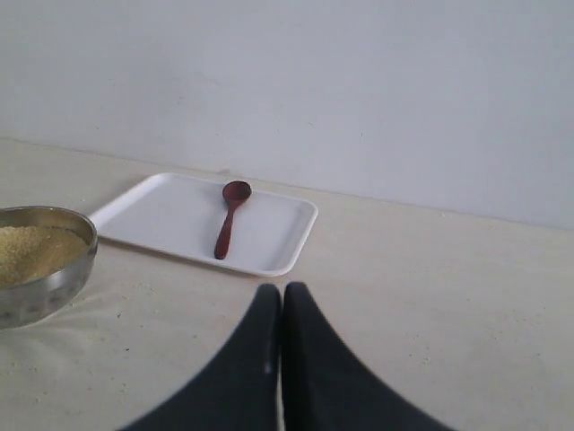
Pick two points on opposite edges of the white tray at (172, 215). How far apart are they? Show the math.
Physical span ≈ 26.0 cm
Edges: (113, 200), (303, 242)
Apparent span = sqrt((303 - 113)^2 + (242 - 200)^2) = 195 px
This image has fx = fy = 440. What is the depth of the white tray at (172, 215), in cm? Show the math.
Depth = focal length * physical span / apparent span = 440 * 26.0 / 195 = 58.7 cm
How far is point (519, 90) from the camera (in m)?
0.582
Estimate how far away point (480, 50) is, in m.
0.570
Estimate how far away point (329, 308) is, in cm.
45.4
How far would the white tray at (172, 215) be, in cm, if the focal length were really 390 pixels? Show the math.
Depth = focal length * physical span / apparent span = 390 * 26.0 / 195 = 52.0 cm
